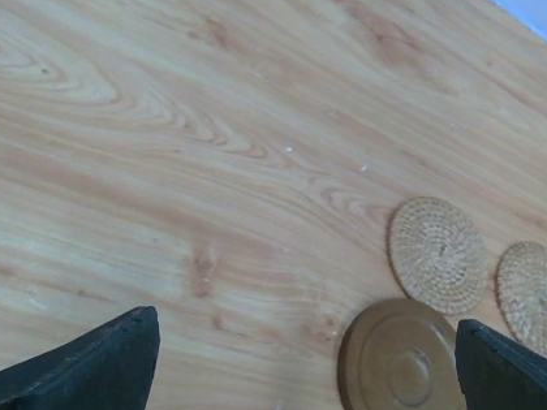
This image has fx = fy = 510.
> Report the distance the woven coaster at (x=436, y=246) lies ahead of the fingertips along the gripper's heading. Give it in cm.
roughly 19.0 cm
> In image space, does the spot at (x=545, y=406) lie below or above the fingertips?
below
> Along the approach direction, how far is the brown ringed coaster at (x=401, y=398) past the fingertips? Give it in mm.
roughly 69 mm
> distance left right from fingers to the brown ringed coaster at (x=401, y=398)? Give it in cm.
right: 6.2 cm
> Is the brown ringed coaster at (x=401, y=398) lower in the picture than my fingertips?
yes
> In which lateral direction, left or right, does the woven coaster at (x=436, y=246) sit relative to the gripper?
right
